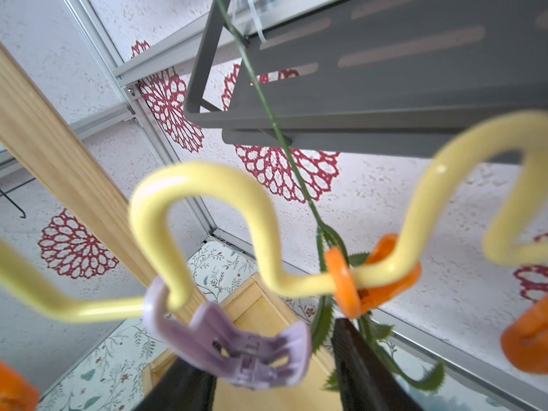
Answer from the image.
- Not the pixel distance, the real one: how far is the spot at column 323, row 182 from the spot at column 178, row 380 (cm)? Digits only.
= 28.7
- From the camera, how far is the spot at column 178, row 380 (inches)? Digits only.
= 2.5
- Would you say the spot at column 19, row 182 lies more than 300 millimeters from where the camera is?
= Yes.
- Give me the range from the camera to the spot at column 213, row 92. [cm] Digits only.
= 35.7
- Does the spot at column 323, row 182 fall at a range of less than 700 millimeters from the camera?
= Yes.
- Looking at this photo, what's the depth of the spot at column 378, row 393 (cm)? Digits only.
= 5.8
